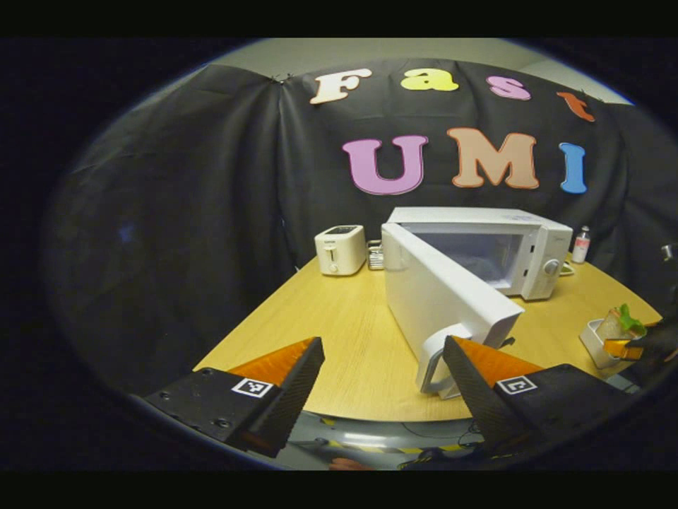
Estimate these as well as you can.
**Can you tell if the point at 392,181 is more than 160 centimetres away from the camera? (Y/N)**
N

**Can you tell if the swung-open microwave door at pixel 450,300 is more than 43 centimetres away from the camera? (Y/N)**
N

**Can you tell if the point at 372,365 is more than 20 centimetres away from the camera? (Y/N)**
Y

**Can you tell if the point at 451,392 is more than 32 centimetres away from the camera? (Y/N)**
N

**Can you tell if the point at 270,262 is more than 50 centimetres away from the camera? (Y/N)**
Y

